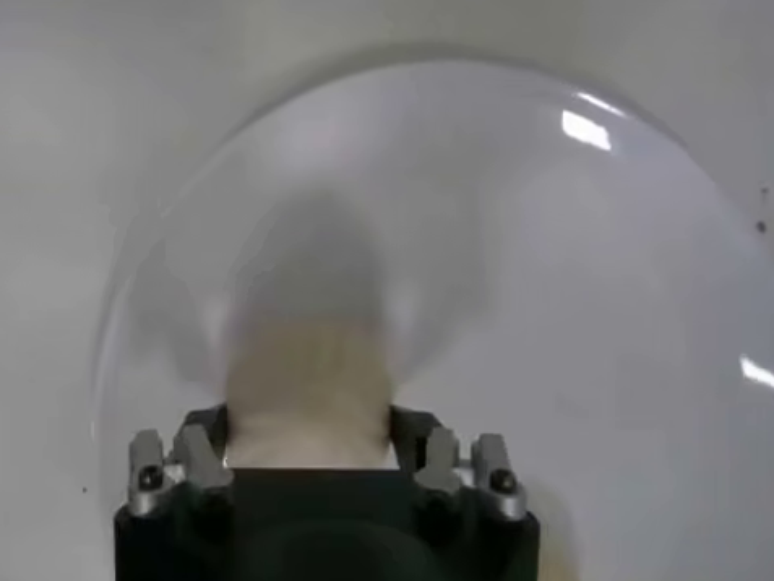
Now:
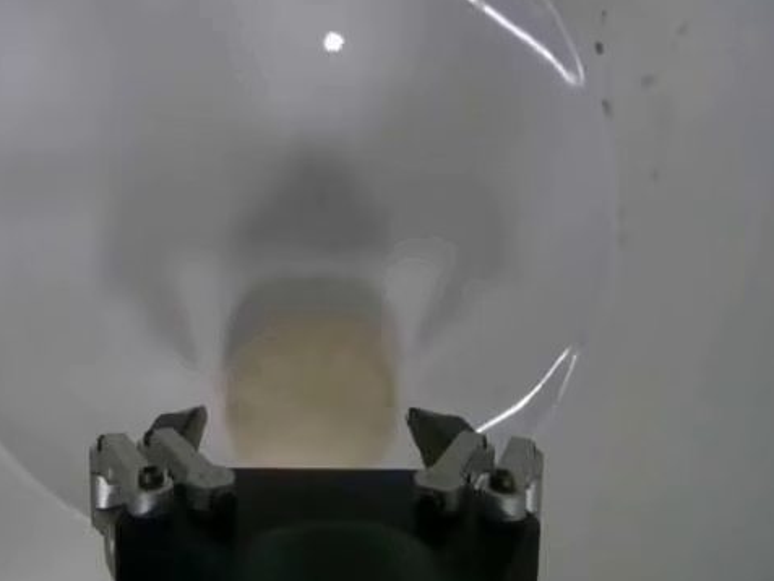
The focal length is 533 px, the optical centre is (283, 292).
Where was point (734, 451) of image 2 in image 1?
out of view
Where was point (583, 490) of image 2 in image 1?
out of view
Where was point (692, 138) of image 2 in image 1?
out of view
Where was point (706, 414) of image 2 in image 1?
out of view
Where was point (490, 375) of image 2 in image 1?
out of view
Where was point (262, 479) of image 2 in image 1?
on the gripper
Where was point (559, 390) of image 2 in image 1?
out of view
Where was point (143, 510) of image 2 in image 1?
on the gripper
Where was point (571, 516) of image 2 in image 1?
out of view
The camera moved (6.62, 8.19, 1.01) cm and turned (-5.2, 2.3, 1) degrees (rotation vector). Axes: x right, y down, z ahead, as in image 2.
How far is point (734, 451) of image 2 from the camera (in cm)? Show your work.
Match in image 1: out of view, so can't triangulate
Depth ≈ 27.8 cm
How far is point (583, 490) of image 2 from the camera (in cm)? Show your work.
Match in image 1: out of view, so can't triangulate
Depth ≈ 26.5 cm
